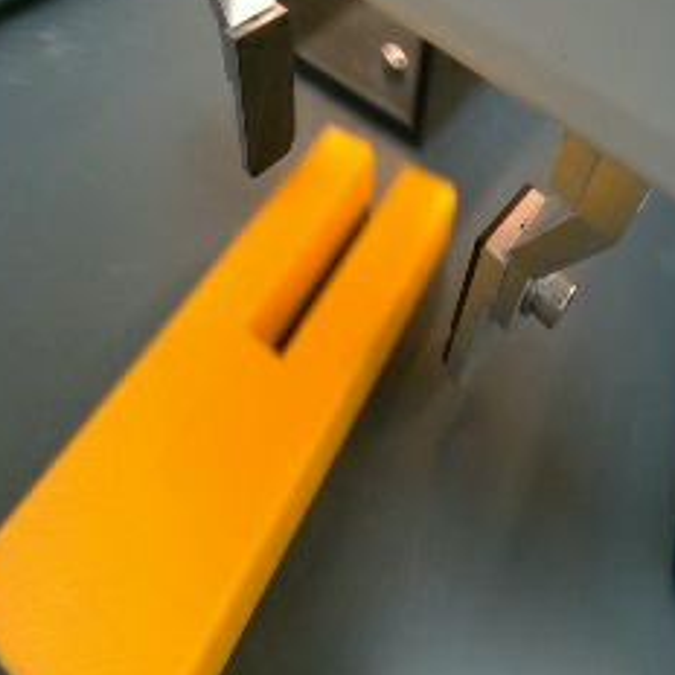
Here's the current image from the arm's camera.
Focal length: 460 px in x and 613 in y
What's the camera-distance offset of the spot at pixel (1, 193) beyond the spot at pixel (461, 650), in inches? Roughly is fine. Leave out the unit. 3
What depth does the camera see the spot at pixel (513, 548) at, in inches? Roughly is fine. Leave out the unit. 5
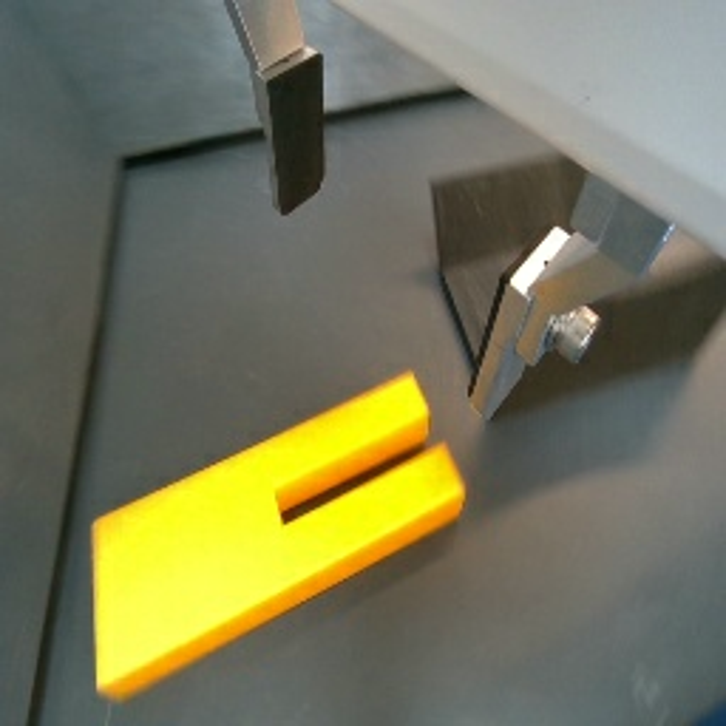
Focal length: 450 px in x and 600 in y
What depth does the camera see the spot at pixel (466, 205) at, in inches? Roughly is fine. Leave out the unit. 10
